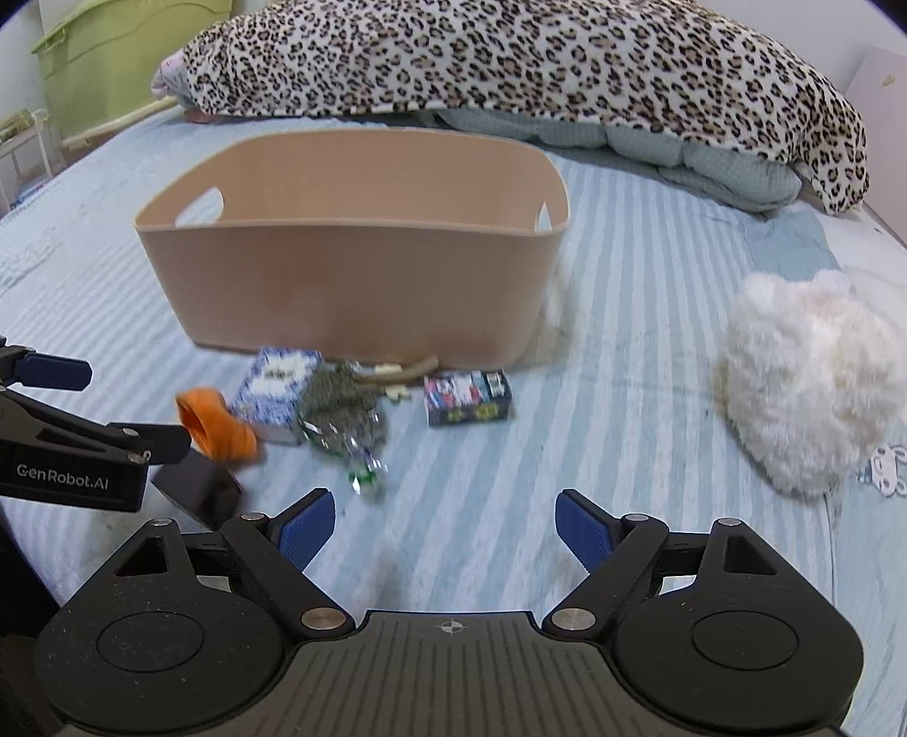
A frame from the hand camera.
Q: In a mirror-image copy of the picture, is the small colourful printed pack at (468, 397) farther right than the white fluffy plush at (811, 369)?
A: yes
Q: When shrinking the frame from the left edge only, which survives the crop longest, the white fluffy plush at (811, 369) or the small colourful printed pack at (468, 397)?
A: the white fluffy plush
